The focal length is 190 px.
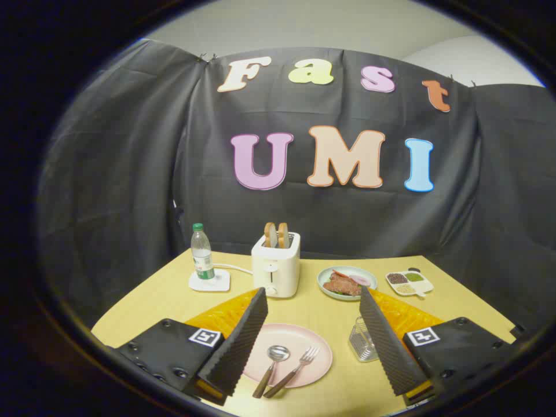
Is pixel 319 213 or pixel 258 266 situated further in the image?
pixel 319 213

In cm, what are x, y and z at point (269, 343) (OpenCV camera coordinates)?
(-4.0, 32.6, 30.8)

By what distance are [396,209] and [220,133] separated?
0.94 meters

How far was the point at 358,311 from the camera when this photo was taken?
0.40 meters

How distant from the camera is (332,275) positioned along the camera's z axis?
56.8 centimetres

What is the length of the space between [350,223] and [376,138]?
1.538ft

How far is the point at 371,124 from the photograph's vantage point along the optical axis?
2.302ft

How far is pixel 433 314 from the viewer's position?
1.008 feet

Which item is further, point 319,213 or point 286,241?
point 319,213

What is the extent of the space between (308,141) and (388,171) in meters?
0.40

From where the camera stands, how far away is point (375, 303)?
0.10m

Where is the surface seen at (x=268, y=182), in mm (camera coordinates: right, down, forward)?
(-45, -133, 836)

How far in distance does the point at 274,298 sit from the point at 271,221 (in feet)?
1.46

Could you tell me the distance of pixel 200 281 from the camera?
547 millimetres

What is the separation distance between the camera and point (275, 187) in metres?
0.84

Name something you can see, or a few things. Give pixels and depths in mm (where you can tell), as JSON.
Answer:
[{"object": "wire cutlery holder", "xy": [362, 343]}, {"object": "water bottle", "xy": [201, 255]}, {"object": "white toaster", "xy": [275, 267], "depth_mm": 459}, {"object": "pink plate", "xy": [314, 341], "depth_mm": 297}, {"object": "spoon", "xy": [274, 358]}, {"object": "fork", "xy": [302, 361]}]

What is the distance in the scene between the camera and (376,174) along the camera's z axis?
74.0cm

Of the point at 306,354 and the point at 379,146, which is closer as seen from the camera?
the point at 306,354
